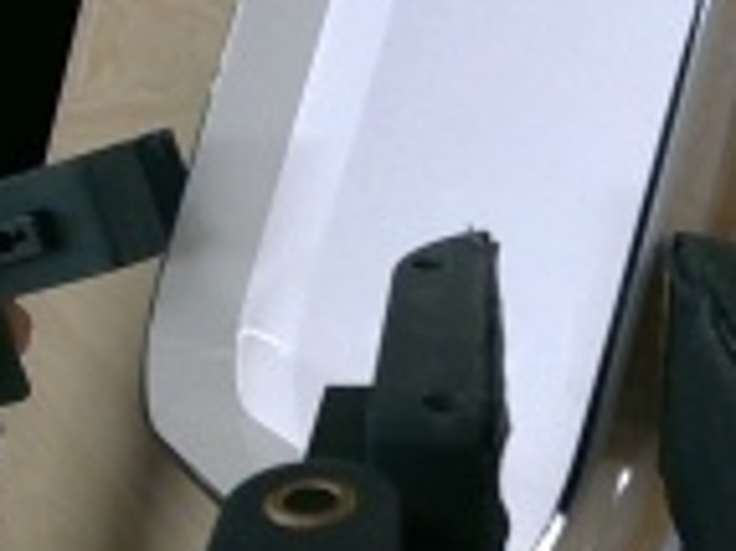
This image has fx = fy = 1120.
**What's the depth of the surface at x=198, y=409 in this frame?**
23 centimeters

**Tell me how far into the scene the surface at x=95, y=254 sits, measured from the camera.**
22 centimeters

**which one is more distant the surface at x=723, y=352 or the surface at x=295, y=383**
The surface at x=295, y=383

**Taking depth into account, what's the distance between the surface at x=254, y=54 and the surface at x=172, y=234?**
4 centimeters

